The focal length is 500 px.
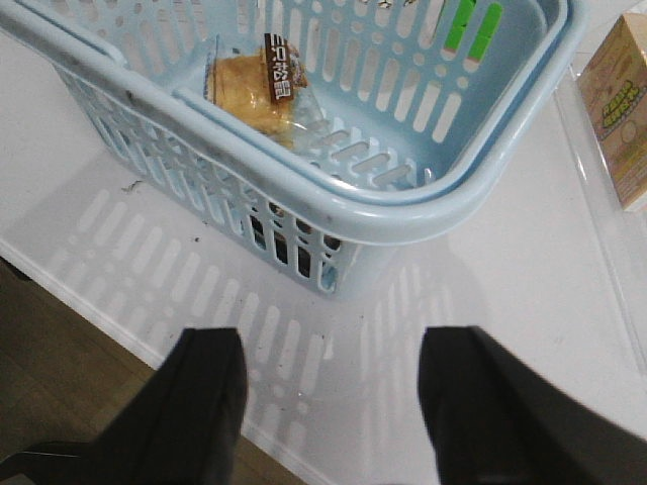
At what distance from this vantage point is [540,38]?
0.28 metres

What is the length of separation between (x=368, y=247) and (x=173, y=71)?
0.29 meters

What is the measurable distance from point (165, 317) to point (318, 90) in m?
0.25

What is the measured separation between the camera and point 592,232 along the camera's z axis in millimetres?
431

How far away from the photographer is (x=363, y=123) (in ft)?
1.50

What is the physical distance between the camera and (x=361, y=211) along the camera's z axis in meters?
0.20

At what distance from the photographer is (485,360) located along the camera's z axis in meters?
0.10

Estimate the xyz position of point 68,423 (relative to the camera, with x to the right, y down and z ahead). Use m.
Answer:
(-0.524, 0.402, 1.044)

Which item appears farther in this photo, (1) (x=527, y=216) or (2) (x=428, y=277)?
(1) (x=527, y=216)

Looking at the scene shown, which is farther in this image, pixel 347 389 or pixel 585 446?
pixel 347 389

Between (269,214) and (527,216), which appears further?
(527,216)

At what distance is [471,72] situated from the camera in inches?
14.30

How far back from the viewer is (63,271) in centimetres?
37.8

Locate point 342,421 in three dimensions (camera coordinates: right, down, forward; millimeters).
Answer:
(15, 131, 342)

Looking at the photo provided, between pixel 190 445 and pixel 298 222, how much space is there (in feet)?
0.70

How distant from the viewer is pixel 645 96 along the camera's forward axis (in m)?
0.41

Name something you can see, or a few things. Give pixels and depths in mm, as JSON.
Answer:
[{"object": "small tan carton", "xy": [627, 112], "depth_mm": 430}, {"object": "bread", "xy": [261, 93], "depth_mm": 404}]

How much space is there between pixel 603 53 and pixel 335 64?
0.25m
